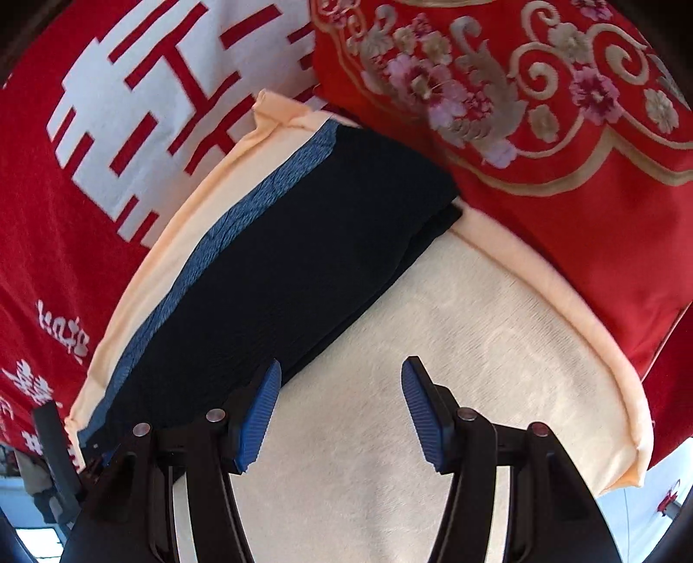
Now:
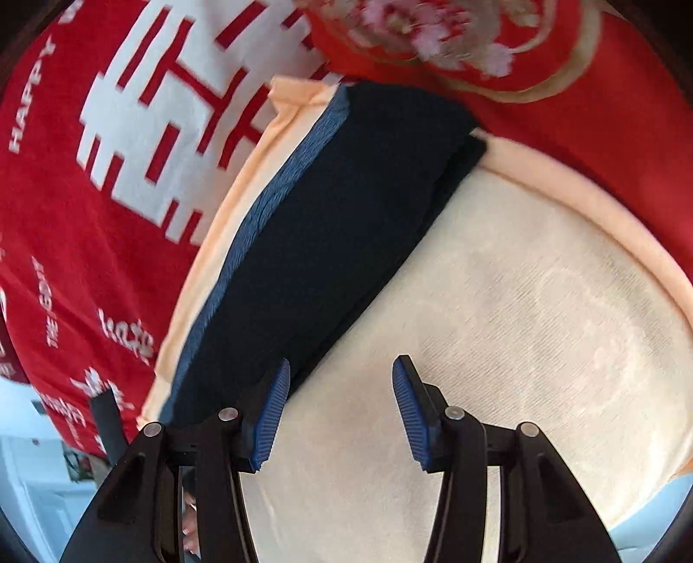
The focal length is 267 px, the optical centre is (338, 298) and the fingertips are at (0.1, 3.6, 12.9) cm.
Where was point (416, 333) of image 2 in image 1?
[376, 372]
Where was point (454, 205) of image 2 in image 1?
[422, 262]
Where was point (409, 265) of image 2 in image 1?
[373, 311]
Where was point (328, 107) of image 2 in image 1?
[312, 137]
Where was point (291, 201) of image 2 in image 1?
[258, 227]
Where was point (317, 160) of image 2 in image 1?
[293, 189]
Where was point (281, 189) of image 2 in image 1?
[251, 211]
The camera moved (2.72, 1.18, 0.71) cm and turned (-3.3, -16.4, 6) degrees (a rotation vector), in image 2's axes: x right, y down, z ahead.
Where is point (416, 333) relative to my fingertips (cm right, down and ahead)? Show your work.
Same point in image 1: (376, 372)
Lens distortion: small
Corrected for the turn = (376, 372) rotated by (3.3, 16.4, -6) degrees = (466, 353)
Disparity in x = 466 - 416 = 50 px
Pixels from centre = 466 - 338 = 128 px
Depth = (focal length * move right - pixels from centre * move ahead) / disparity = (267 * 2.72 - 128 * 0.71) / 50 = (726.24 - 90.88) / 50 = 635.36 / 50 = 12.7 cm
Right of the camera = (x - centre x) * depth / focal length = (416 - 338) * 12.7 / 267 = 3.7 cm
Down from the camera = (y - centre y) * depth / focal length = (333 - 298) * 12.7 / 267 = 1.7 cm
From the fingertips = (right, down, depth) - fingertips = (3.7, 1.7, 12.7) - (0.1, 3.6, 12.9) = (3.6, -1.9, -0.2) cm
Would the fingertips close on that exact spot? no
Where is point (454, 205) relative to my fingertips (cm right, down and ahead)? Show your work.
Same point in image 1: (422, 262)
Lens distortion: too large to triangulate
Depth: about 12.3 cm
Right of the camera: about 6.0 cm
Down from the camera: about -4.8 cm
From the fingertips = (right, down, depth) - fingertips = (6.0, -4.8, 12.3) - (0.1, 3.6, 12.9) = (5.9, -8.4, -0.6) cm
Would the fingertips close on that exact spot? no
